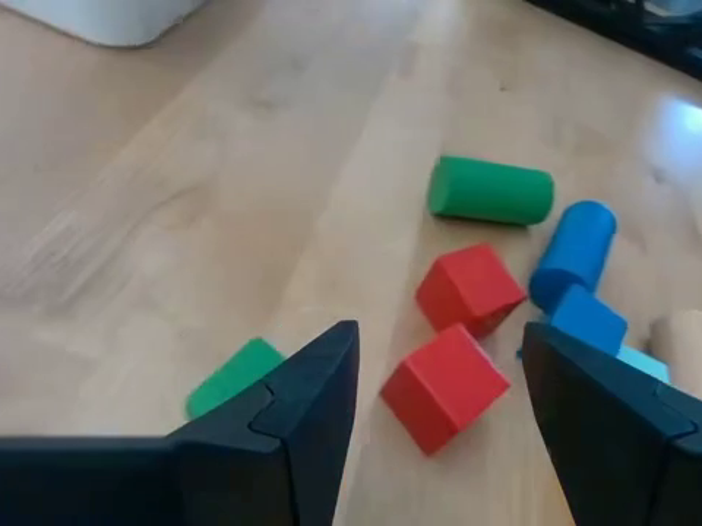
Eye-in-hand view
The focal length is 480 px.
Q: If you counted objects on each side of the photo's vertical midline, which side's count, left or right, would include the blue cylinder at pixel column 571, row 265?
A: right
Q: To pan the camera from the red block at pixel column 446, row 382 toward the blue cylinder at pixel column 571, row 265, which way should it not turn, left or right?
A: left
Q: If the robot collected items in top-down order as shown in the photo, which of the blue cylinder at pixel column 571, row 265 or the tan cylinder at pixel column 683, row 345 would be collected earlier?
A: the blue cylinder
Q: In the camera's view, which way would the red block at pixel column 446, row 382 need to slide to line up with the tan cylinder at pixel column 683, row 345: left or right?
A: right
Q: Would turning the camera right reduce the error in centring the tan cylinder at pixel column 683, row 345?
A: yes
Q: If the picture were mirrored top-to-bottom, would the blue cylinder at pixel column 571, row 265 then sit nearer the top edge than the red block at pixel column 446, row 382?
A: no
